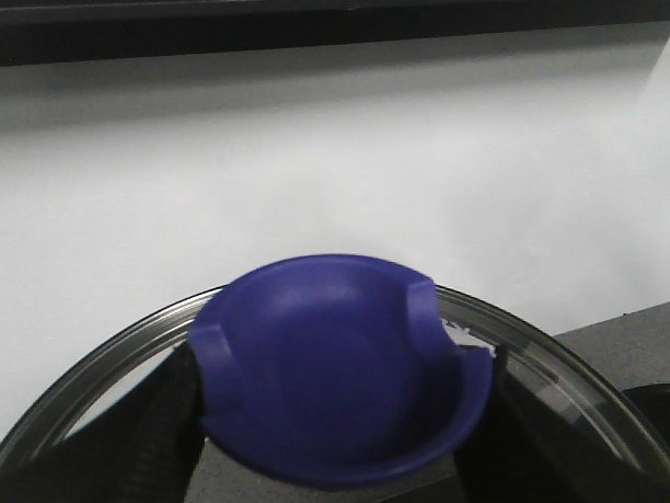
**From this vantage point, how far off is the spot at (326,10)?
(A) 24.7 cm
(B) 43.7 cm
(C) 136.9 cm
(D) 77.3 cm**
A

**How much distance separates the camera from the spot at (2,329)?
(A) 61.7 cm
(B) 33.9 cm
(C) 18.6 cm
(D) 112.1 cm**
B

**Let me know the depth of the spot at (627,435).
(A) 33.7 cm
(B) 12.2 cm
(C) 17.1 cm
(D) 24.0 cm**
C

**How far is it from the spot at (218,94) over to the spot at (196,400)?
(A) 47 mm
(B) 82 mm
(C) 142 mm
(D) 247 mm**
D

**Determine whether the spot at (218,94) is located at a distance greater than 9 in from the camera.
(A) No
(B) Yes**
B

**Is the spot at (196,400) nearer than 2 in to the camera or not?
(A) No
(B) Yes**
A

